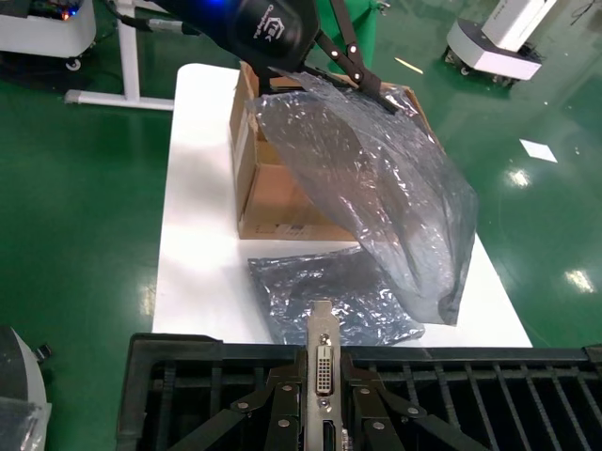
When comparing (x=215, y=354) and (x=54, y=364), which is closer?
(x=215, y=354)

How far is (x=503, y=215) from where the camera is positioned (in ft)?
6.663

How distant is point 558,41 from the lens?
4336 mm

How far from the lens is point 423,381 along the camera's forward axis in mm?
384

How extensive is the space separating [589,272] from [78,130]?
2591mm

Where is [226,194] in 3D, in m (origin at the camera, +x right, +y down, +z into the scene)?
(-0.130, -0.056, 0.626)

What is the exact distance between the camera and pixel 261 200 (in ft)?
1.660

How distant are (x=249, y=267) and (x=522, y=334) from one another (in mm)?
475

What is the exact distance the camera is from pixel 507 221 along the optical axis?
201.3 centimetres

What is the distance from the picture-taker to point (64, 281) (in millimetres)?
1144

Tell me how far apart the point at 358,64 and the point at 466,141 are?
7.718 ft

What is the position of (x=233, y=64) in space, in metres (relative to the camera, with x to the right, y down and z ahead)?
(-0.407, -0.962, 2.156)

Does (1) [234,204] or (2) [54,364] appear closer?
(1) [234,204]

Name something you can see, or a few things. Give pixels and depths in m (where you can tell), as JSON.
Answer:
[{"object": "white port", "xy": [322, 361]}, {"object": "brown box", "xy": [283, 201], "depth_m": 0.514}, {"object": "slotted tray", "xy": [189, 357], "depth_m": 0.324}]

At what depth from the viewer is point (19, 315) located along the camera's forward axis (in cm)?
105.3

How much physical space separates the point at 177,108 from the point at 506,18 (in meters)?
2.919

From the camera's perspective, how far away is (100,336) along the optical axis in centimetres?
107.7

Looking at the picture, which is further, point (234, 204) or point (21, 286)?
point (21, 286)
